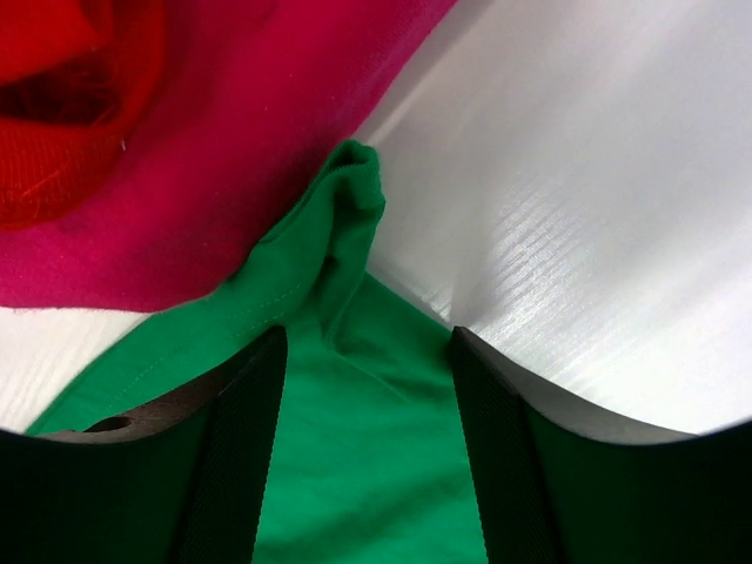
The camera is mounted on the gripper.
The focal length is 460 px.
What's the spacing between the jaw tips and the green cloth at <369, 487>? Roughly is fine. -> 7 centimetres
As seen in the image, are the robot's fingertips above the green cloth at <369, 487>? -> yes
